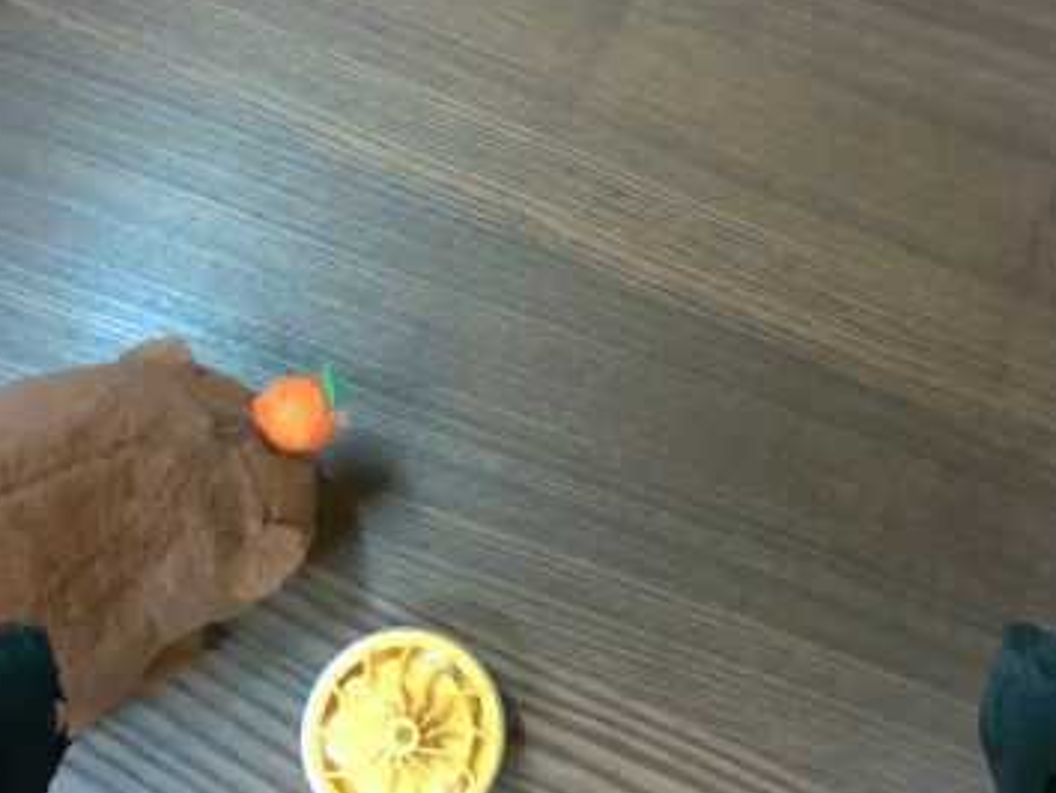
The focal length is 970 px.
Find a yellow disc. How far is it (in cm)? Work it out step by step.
Position in the image: (401, 731)
Endpoints: (302, 736), (502, 736)
Size in pixels = 502 - 302 = 200 px
Physical size ≈ 5.0 cm
Depth = focal length · physical size / size in pixels = 970 · 5.0 / 200 = 24.2 cm
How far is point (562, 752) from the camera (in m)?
0.267
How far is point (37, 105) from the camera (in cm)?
32.0
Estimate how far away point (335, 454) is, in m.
0.290
